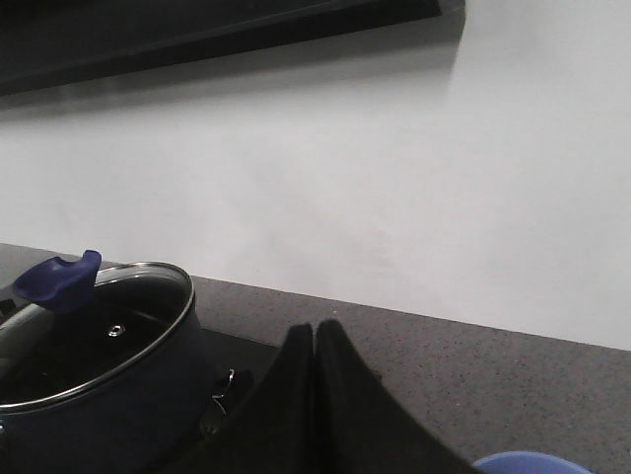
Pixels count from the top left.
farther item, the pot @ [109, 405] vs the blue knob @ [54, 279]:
The blue knob
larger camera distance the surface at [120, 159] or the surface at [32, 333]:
The surface at [120, 159]
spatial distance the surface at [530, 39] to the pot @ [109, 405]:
40.5 centimetres
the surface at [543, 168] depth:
41.1 centimetres
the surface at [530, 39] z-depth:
38.2 centimetres
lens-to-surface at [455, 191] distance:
46.3 centimetres
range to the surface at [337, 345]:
9.4 centimetres
